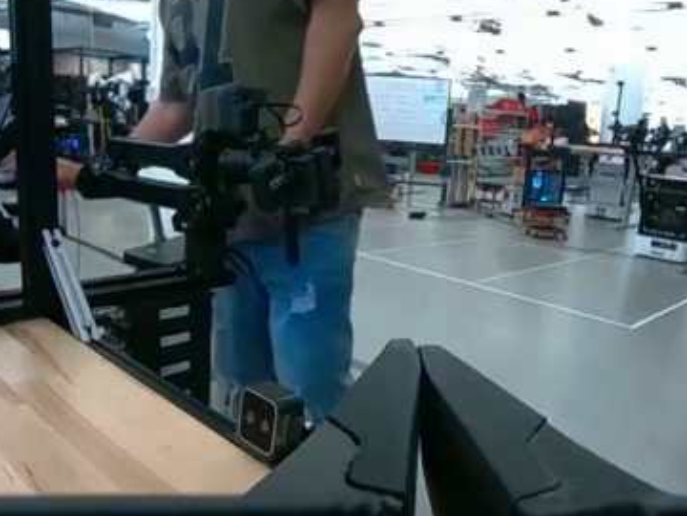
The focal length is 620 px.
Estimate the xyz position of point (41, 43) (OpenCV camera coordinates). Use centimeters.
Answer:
(-34.8, -24.7, 71.7)

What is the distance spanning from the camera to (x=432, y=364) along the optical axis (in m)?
0.094

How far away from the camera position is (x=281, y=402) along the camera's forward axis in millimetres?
457

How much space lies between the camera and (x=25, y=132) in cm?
73.8

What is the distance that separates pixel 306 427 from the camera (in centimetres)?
47.4

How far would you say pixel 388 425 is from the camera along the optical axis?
7.3cm

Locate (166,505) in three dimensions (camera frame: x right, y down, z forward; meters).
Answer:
(-0.010, 0.014, 0.036)

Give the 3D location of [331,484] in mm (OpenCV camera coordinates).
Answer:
(-1, 22, 60)

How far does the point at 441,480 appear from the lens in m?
0.085

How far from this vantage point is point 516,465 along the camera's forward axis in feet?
0.208

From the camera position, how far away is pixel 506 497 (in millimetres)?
60

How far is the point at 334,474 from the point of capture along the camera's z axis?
6.2cm
